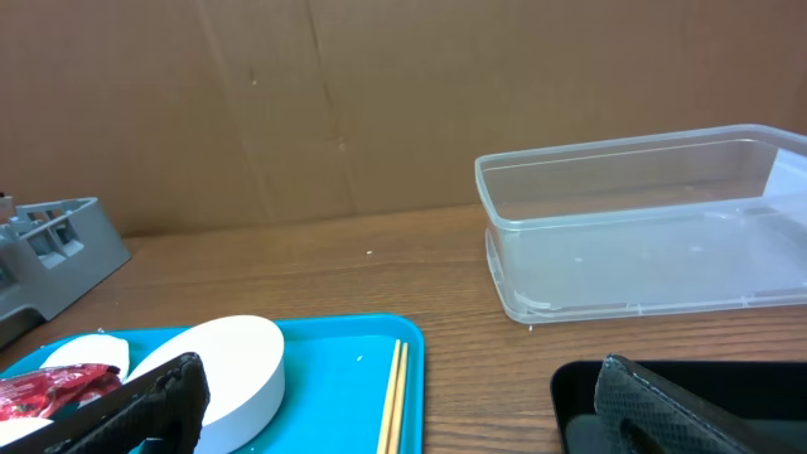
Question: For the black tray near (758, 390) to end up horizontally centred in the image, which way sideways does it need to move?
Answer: left

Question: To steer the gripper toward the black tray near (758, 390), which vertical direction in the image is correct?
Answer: down

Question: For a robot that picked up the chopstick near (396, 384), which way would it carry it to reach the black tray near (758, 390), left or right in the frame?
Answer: right

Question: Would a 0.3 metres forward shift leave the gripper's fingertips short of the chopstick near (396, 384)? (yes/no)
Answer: no

